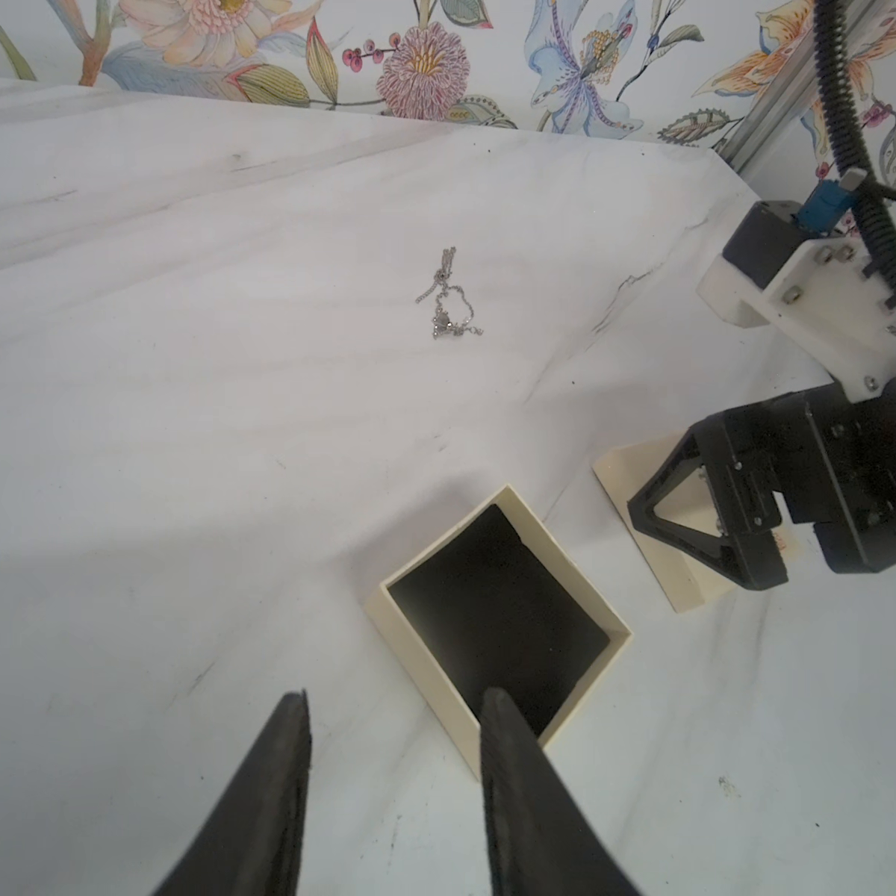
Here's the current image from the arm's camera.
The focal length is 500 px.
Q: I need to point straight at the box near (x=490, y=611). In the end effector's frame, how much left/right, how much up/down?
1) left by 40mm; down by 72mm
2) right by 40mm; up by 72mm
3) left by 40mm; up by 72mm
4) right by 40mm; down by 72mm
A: 4
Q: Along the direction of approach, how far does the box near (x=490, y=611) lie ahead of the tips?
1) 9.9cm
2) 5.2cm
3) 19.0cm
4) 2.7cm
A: 1
